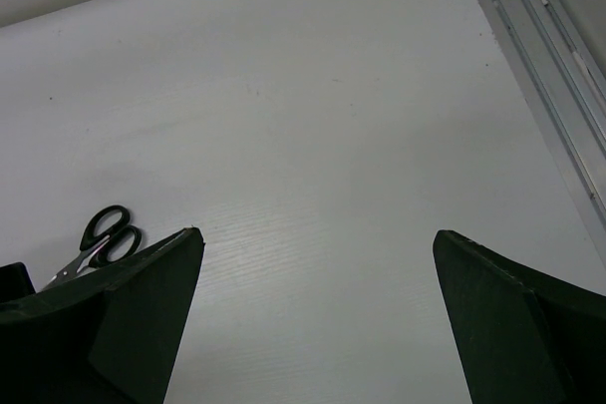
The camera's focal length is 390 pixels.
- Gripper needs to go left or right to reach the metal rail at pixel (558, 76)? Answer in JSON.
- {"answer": "right"}
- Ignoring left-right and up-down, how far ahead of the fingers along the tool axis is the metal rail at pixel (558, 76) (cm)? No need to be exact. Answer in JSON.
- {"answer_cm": 27}
